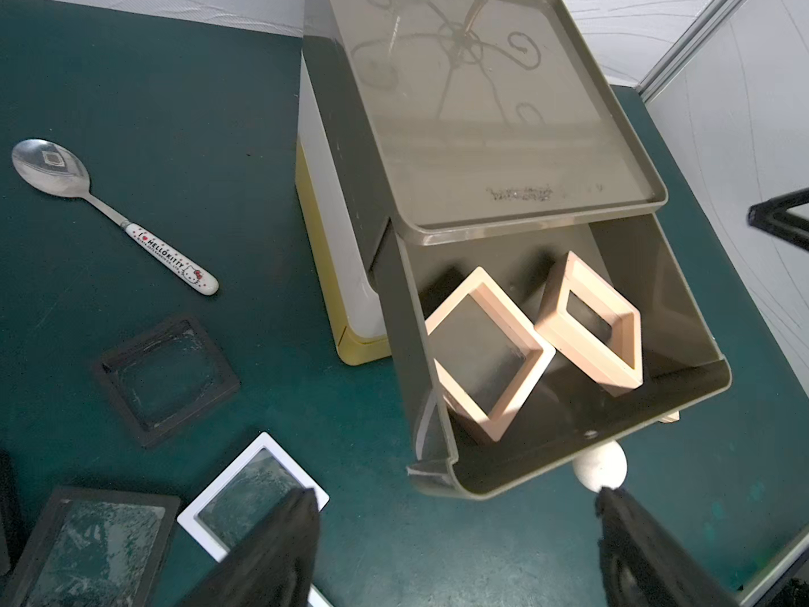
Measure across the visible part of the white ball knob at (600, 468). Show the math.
Real span ≈ 2.7 cm
Opposite edges: (579, 479), (626, 457)
Apparent span = √((626 - 579)² + (479 - 457)²) = 52 px
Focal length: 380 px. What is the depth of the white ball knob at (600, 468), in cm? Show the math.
Depth = focal length · real span / apparent span = 380 · 2.7 / 52 = 19.7 cm
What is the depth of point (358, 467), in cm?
31.5
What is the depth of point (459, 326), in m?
0.225
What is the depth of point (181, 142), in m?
0.360
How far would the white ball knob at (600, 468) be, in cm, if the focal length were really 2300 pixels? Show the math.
Depth = focal length · real span / apparent span = 2300 · 2.7 / 52 = 119.4 cm
